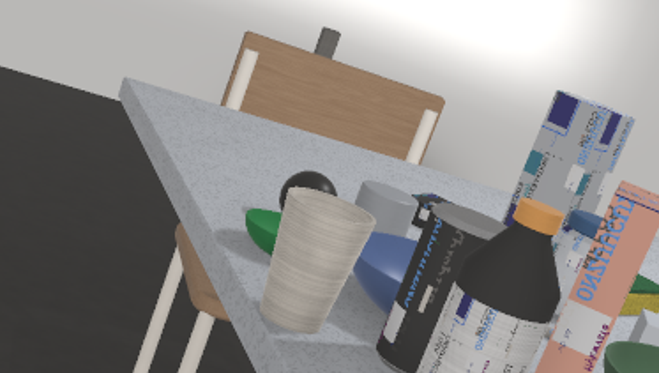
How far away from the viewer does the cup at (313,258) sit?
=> 82.0 cm.
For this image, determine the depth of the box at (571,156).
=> 127.2 cm.
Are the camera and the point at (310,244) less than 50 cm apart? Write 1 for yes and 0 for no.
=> 0
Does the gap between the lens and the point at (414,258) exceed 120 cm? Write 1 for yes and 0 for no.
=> 0
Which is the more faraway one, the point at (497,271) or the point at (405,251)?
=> The point at (405,251).
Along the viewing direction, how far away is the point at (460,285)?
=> 73.3 cm.
